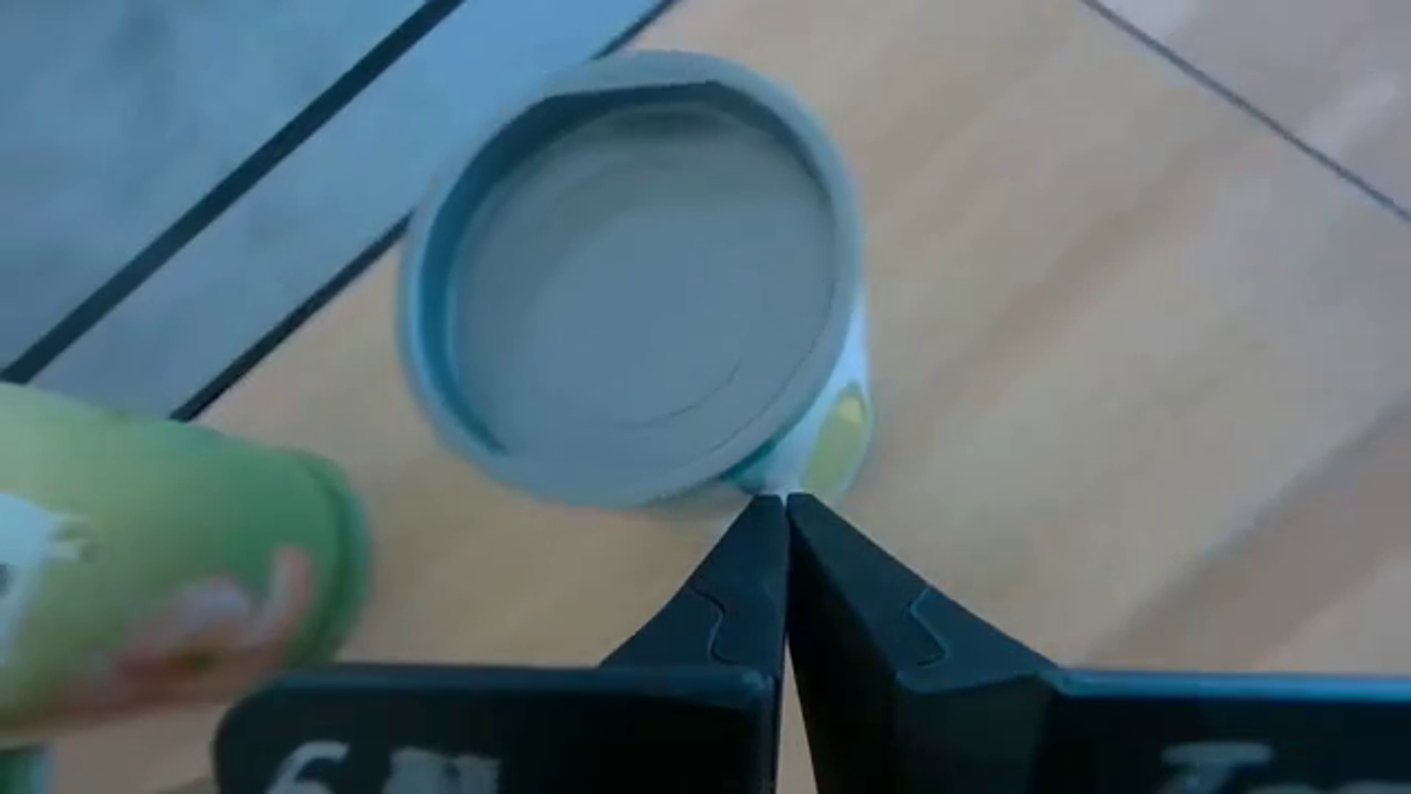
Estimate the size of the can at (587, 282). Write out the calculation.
Physical size ≈ 7.2 cm
Endpoints: (400, 293), (860, 267)
Size in the image = √((860 − 400)² + (293 − 267)²) = 461 px
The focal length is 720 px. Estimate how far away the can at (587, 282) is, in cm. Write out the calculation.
Depth = focal length × physical size ÷ size in the image = 720 × 7.2 ÷ 461 = 11.2 cm
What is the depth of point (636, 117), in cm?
11.5
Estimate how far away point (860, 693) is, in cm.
6.6
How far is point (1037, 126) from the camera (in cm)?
17.7
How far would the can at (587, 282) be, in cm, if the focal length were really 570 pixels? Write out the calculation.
Depth = focal length × physical size ÷ size in the image = 570 × 7.2 ÷ 461 = 8.9 cm
